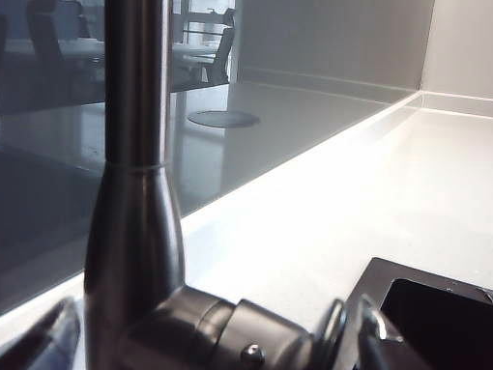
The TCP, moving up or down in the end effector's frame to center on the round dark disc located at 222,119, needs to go 94 mm down.
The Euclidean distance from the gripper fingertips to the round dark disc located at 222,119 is 302 mm.
